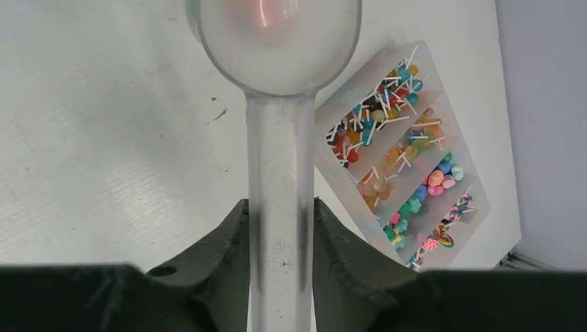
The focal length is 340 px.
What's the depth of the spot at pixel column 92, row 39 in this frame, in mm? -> 262 millimetres
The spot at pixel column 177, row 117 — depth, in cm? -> 30.6 centimetres
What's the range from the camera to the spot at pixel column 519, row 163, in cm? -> 61.0 centimetres
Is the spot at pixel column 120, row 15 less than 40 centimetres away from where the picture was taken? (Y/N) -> Y
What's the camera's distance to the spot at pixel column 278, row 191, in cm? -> 12.2 centimetres
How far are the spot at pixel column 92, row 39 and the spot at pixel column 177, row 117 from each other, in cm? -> 8.9 centimetres
